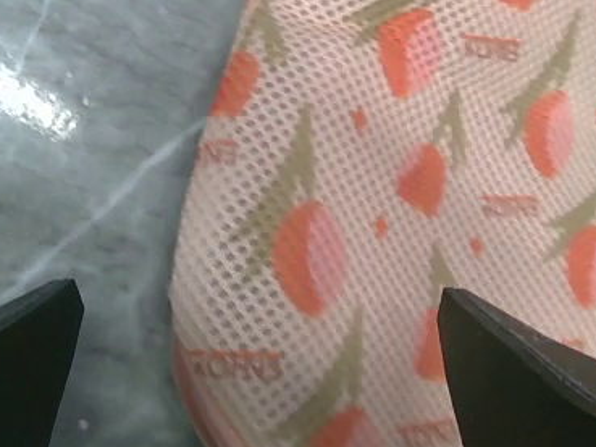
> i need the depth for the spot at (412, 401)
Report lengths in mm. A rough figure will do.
Maybe 168 mm.
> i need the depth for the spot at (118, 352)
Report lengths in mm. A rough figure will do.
Maybe 191 mm.
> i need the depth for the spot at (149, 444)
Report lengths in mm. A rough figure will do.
Maybe 195 mm.
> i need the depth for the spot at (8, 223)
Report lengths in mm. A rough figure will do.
Maybe 178 mm.
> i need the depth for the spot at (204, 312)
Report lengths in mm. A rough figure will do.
Maybe 152 mm.
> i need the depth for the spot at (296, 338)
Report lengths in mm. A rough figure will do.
Maybe 155 mm.
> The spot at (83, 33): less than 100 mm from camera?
no
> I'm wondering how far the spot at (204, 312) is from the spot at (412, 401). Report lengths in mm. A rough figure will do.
About 61 mm, straight-line.
